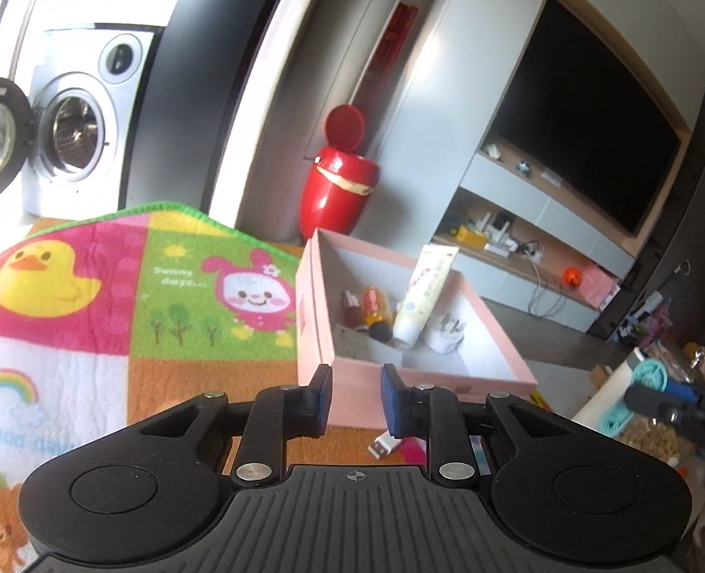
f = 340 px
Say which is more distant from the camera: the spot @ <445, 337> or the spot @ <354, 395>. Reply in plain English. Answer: Of the two, the spot @ <445, 337> and the spot @ <354, 395>, the farther is the spot @ <445, 337>.
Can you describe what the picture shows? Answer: Your black gripper is in front of an open pink and white box of small items on a colourful children's mat, in a room with a washing machine, a red bin and a large wall screen.
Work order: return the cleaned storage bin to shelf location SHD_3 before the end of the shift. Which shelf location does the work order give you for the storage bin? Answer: SHD_3
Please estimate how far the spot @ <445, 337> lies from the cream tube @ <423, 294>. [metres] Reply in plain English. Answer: The direct distance between the spot @ <445, 337> and the cream tube @ <423, 294> works out to 0.06 metres.
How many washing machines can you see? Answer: One
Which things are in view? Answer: A washing machine, a red bin, a colourful play mat, an open pink and white box holding a tube and other small items, a large dark screen, and black gripper fingers.
